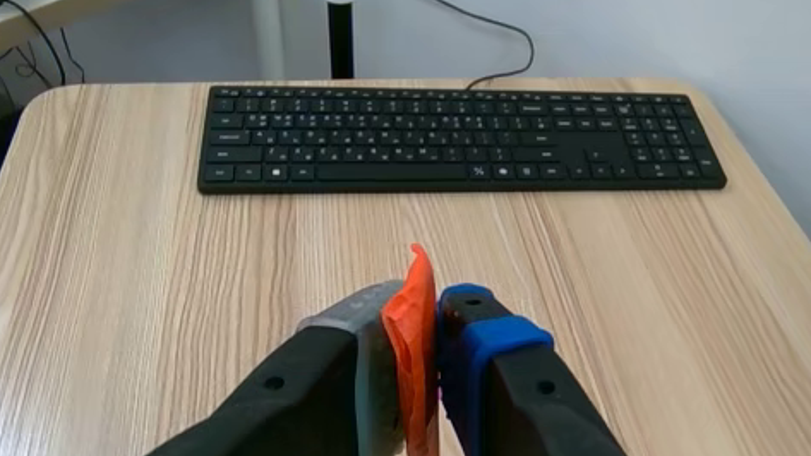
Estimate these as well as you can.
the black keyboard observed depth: 50.5 cm
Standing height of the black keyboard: 1.7 cm
